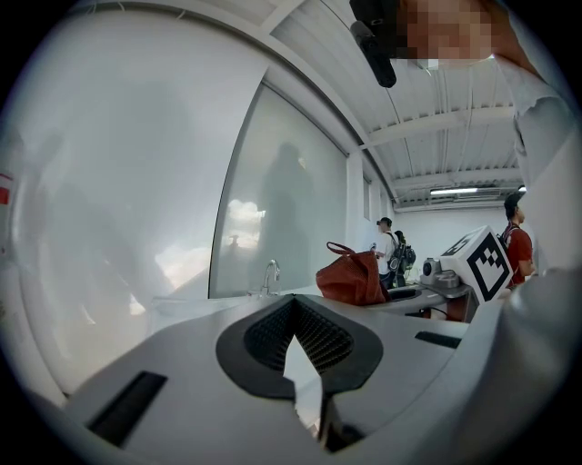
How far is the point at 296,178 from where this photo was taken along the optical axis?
4.108 feet

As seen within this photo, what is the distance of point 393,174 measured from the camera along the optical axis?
300.6 centimetres

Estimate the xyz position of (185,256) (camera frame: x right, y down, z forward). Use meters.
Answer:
(-0.442, 0.115, 0.489)

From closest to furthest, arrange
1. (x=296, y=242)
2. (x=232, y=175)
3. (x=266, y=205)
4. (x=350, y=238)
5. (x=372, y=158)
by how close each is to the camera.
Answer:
1. (x=232, y=175)
2. (x=266, y=205)
3. (x=296, y=242)
4. (x=350, y=238)
5. (x=372, y=158)

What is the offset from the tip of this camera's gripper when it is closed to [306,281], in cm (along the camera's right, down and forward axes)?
(13.3, 42.5, 107.8)

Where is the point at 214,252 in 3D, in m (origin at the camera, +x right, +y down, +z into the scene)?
(-0.433, 0.134, 0.707)

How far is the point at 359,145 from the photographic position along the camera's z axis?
1933mm

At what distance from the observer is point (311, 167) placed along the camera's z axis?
4.783 feet

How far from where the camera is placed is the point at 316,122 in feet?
5.023

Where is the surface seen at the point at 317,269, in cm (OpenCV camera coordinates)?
(26.3, 39.9, 131.9)

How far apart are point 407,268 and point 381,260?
454 millimetres

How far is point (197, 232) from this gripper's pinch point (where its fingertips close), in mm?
597

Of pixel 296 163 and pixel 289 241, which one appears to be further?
pixel 296 163

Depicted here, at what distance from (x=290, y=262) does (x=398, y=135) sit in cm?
247.7

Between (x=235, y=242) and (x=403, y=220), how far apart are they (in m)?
4.942

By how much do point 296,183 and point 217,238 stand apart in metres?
0.855

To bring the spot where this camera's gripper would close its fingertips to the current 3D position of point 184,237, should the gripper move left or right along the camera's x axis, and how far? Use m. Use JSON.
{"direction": "left", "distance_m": 0.458}

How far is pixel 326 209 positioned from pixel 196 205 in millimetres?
1331

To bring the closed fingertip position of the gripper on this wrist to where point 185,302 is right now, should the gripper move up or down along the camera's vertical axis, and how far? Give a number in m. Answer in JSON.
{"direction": "down", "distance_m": 0.260}

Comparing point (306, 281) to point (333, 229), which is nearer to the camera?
point (306, 281)

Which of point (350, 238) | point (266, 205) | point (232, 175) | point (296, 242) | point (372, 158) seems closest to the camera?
point (232, 175)

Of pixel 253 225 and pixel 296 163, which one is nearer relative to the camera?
pixel 253 225

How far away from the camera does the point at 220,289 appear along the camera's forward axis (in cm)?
69.7

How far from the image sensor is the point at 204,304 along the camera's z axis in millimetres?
508

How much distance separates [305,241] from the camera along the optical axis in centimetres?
123.3

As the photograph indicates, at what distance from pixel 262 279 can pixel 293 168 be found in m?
1.009

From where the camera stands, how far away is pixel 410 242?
3480 mm
